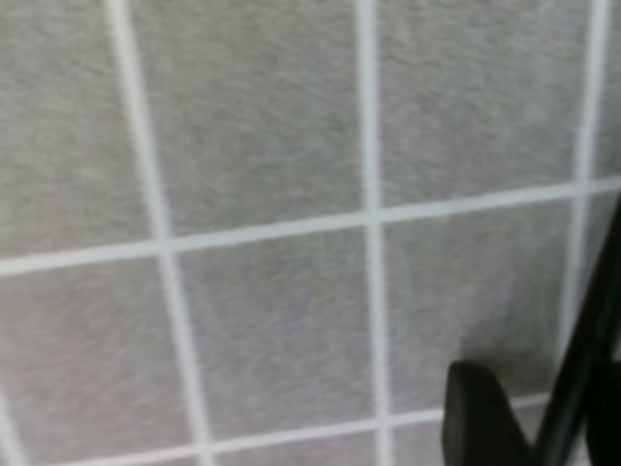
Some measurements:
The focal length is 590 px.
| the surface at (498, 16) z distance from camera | 26.1 cm |
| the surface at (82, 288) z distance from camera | 29.6 cm |
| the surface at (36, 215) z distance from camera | 27.8 cm |
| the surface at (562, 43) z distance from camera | 26.8 cm |
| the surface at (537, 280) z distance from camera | 31.9 cm |
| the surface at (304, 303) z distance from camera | 31.1 cm |
